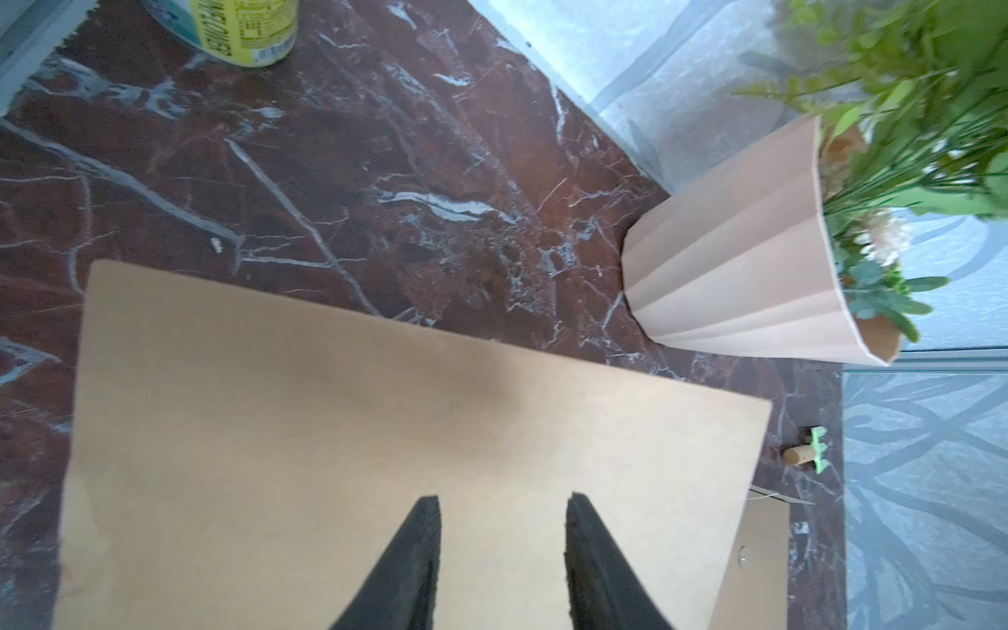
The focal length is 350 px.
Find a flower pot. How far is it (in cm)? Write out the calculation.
Position in the image: (730, 272)
Opposite edges: (637, 320), (830, 246)
Size in the image = sqrt((830 - 637)^2 + (320 - 246)^2) = 207 px
Actual size: about 17.4 cm
Distance = focal length * actual size / size in the image = 350 * 17.4 / 207 = 29.4 cm
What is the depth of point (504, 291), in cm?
31.3
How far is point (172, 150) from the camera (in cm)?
20.3
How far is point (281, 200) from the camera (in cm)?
22.9
